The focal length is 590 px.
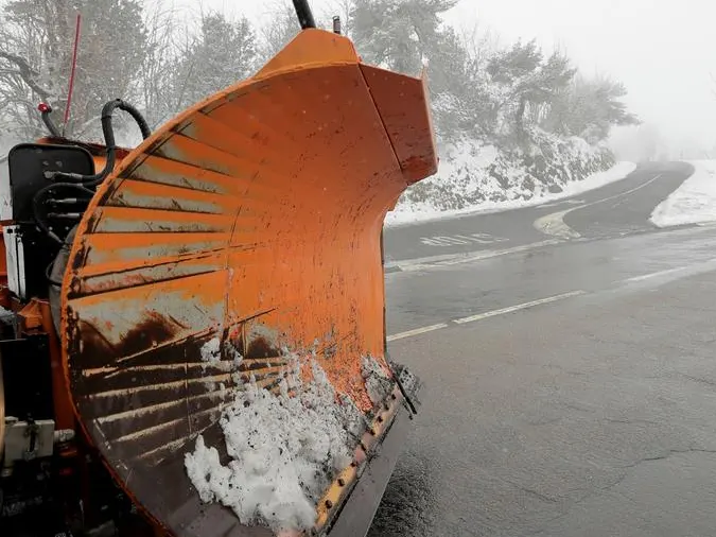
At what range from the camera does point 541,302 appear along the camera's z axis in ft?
24.6

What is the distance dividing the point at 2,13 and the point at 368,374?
18939 millimetres

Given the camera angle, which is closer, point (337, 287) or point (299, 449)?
point (299, 449)

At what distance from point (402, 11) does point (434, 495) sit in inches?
1046

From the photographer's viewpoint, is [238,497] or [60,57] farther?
[60,57]

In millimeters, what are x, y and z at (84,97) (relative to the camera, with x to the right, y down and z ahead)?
(-5963, -3750, 13395)

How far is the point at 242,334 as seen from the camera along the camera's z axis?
1.87 m

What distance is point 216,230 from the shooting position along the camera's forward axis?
164 centimetres

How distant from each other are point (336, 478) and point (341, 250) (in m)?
0.98

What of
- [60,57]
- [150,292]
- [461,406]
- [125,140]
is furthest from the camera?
[125,140]

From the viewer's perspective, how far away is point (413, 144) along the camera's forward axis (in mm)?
2040

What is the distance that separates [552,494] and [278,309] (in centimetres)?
179

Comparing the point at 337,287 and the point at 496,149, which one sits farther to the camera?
the point at 496,149

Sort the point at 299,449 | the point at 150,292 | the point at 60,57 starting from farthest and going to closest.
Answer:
the point at 60,57
the point at 299,449
the point at 150,292

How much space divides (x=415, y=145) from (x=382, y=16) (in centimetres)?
2660

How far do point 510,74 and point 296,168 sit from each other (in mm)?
30761

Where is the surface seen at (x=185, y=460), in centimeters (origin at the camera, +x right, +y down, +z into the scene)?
(-46, 51, 161)

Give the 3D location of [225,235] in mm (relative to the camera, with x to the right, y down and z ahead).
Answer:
(-369, -94, 1684)

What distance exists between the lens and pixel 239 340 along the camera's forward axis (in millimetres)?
1855

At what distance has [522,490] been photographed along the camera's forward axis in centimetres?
294

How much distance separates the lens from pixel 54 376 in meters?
1.85

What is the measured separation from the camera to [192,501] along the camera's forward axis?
158 centimetres

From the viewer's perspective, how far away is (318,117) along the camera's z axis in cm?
164
